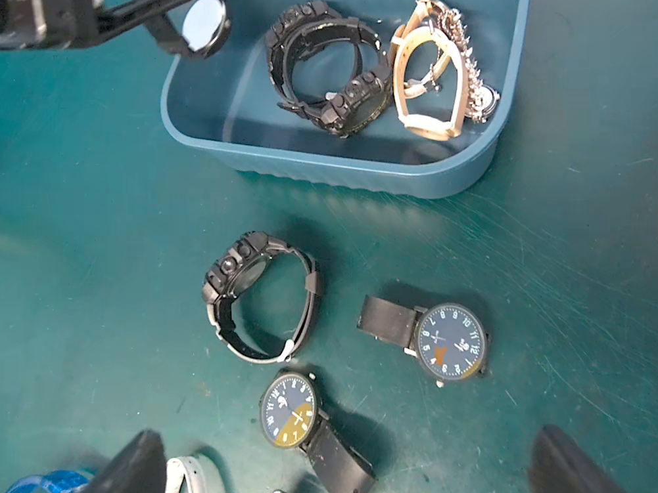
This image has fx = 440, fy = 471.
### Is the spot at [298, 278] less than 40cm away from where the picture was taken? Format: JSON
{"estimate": true}

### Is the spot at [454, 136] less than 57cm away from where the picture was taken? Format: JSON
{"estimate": true}

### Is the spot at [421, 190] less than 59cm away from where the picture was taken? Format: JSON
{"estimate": true}

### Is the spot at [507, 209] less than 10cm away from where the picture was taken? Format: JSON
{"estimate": false}

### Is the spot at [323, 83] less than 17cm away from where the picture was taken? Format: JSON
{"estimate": false}

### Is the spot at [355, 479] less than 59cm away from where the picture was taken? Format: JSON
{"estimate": true}

